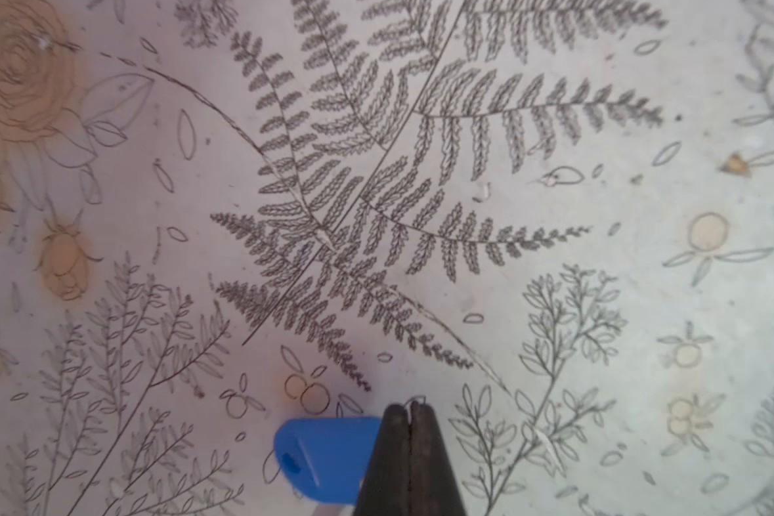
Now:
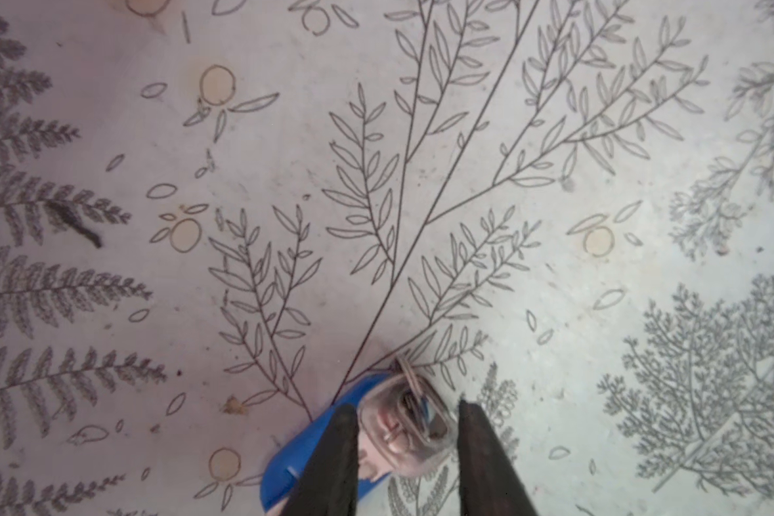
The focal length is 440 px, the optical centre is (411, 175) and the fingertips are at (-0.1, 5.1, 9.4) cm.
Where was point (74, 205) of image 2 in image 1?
out of view
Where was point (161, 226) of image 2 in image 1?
out of view
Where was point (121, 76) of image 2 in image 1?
out of view
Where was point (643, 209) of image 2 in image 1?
out of view
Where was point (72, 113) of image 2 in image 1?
out of view
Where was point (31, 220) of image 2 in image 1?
out of view
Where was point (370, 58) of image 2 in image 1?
out of view
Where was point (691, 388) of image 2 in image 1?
out of view
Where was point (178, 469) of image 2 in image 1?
[653, 229]
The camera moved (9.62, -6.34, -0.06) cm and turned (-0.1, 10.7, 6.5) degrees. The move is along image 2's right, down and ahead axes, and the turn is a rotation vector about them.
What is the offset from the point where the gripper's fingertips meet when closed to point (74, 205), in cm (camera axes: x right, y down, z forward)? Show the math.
In image 1: out of view, so can't triangulate
Estimated depth ≈ 10.3 cm
Right of the camera = (x − centre x) × depth / focal length = (74 − 411) × 10.3 / 440 = -7.9 cm
Down from the camera = (y − centre y) × depth / focal length = (205 − 175) × 10.3 / 440 = 0.7 cm
From the fingertips = (right, down, depth) − fingertips = (-7.9, 0.7, 10.3) − (-0.1, 5.1, 9.4) = (-7.8, -4.4, 0.9) cm
Between the fingers? no
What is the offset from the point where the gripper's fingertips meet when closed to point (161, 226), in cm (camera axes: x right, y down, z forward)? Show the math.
In image 1: out of view, so can't triangulate
Estimated depth ≈ 10.5 cm
Right of the camera = (x − centre x) × depth / focal length = (161 − 411) × 10.5 / 440 = -6.0 cm
Down from the camera = (y − centre y) × depth / focal length = (226 − 175) × 10.5 / 440 = 1.2 cm
From the fingertips = (right, down, depth) − fingertips = (-6.0, 1.2, 10.5) − (-0.1, 5.1, 9.4) = (-5.9, -3.9, 1.1) cm
Between the fingers? no
